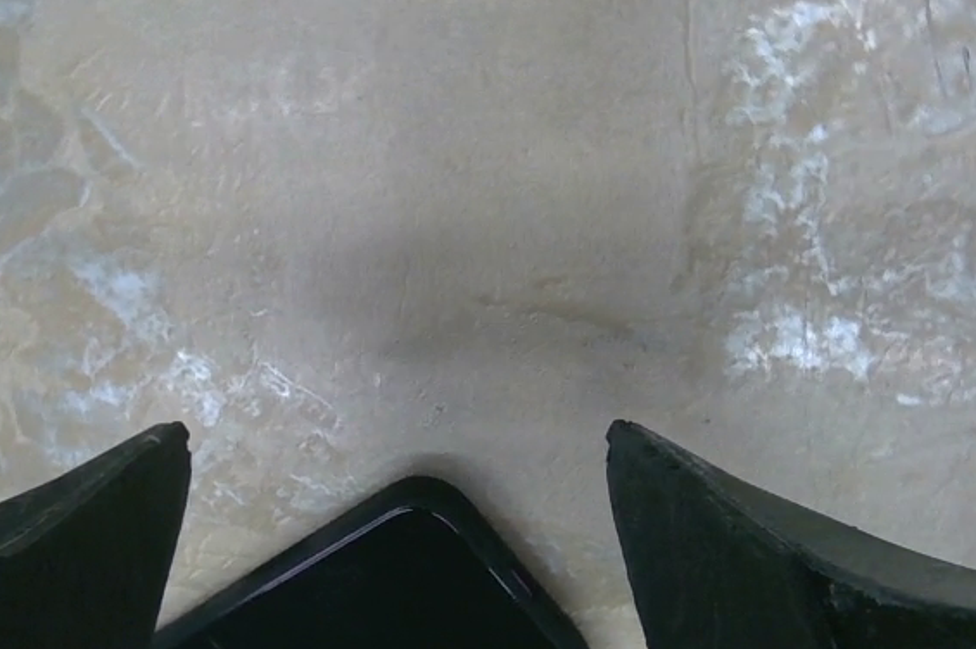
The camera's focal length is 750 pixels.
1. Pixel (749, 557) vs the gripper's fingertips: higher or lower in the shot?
In the shot, pixel (749, 557) appears lower than the gripper's fingertips.
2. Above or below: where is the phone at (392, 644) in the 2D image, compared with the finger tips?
The phone at (392, 644) appears below the finger tips in the 2D image.
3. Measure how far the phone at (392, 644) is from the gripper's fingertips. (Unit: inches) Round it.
About 3 inches from the phone at (392, 644).
